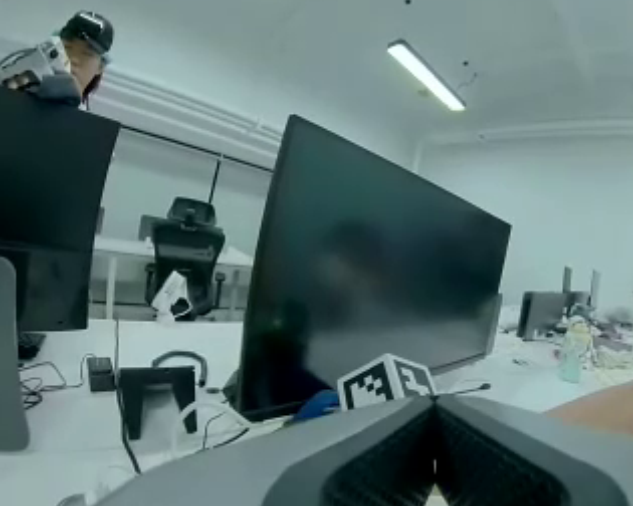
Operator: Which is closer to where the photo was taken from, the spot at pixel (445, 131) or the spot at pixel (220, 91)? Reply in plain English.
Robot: The spot at pixel (220, 91) is nearer the lens.
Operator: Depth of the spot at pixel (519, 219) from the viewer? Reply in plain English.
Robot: It's 2.98 meters away.
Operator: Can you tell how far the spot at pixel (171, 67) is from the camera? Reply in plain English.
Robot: Roughly 2.71 meters.
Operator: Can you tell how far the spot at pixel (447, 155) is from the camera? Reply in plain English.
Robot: Roughly 3.86 meters.
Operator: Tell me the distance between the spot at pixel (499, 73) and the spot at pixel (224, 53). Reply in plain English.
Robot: About 2.97 meters.
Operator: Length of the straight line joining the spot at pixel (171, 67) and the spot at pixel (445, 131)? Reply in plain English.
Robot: I'd say 3.39 meters.
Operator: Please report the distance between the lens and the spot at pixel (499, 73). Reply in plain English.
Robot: Maybe 2.69 meters.
